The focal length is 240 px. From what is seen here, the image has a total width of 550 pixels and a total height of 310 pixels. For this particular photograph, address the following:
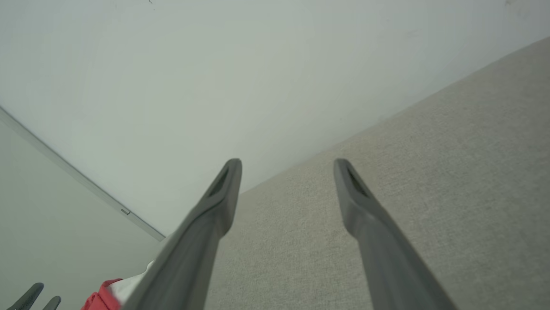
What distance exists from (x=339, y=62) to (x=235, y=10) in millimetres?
278

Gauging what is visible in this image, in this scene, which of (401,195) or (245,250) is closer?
(401,195)

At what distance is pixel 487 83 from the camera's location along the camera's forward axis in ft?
1.039

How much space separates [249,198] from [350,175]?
457 millimetres

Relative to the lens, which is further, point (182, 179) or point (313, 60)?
point (182, 179)

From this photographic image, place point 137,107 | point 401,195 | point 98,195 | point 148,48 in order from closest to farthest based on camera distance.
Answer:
point 401,195 < point 148,48 < point 137,107 < point 98,195

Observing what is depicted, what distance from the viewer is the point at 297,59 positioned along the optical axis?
1.895ft

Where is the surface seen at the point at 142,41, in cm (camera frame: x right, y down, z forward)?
(-36.0, -31.0, 63.2)

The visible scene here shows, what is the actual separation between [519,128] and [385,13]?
389mm

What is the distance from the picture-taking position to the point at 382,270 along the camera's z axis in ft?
0.200

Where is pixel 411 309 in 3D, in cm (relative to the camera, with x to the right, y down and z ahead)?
(3.1, 3.5, 5.1)

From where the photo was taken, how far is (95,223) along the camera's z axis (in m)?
0.924

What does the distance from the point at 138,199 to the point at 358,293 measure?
3.334ft

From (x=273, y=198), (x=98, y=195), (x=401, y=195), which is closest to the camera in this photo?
(x=401, y=195)

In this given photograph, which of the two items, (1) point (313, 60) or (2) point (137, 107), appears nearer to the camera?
(1) point (313, 60)

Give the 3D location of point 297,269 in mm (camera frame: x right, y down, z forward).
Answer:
(27, 136, 277)

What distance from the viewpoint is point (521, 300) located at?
0.138 m

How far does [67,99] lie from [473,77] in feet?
3.679

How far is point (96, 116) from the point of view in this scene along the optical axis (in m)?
0.802

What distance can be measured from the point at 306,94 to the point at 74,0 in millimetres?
671

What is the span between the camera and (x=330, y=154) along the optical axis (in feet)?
1.477

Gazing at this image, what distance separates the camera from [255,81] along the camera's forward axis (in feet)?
2.065

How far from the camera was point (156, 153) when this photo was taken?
2.738 ft
